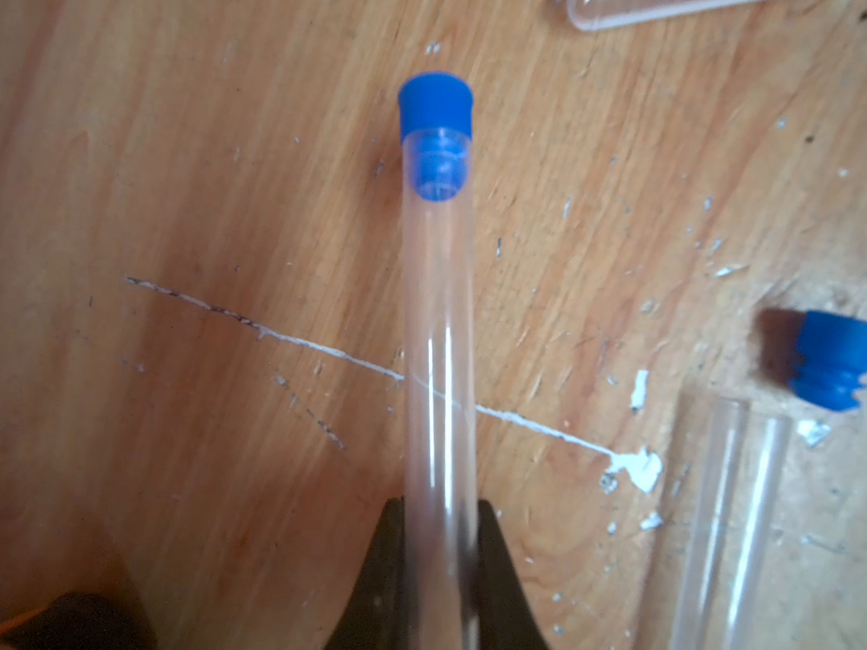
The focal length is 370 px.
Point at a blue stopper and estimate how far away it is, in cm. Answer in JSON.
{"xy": [845, 346], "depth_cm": 8.4}
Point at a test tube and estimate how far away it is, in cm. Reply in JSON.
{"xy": [437, 538], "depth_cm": 6.4}
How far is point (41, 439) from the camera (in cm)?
13.4
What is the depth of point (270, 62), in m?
0.118
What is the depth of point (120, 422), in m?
0.128
